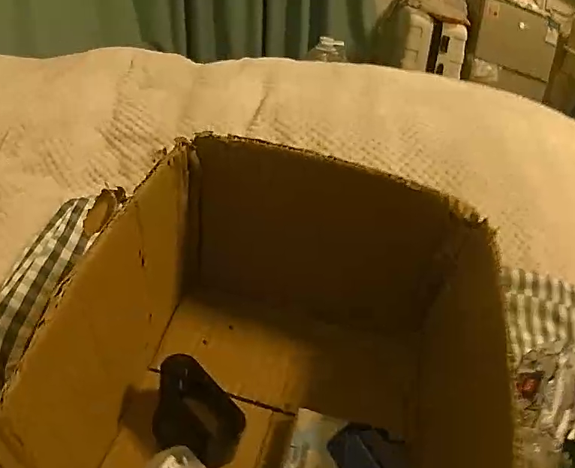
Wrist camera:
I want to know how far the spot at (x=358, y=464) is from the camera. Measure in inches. Approximately 3.9 in.
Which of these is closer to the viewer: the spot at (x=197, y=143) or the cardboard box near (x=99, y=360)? The cardboard box near (x=99, y=360) is closer.
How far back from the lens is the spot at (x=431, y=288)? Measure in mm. Looks like 337 mm.
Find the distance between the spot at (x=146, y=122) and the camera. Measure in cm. Roughly 53.4 cm from the viewpoint.
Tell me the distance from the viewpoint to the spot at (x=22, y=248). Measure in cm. Looks like 38.1 cm.
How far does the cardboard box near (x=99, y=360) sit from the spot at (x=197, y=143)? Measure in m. Close to 0.158 m.
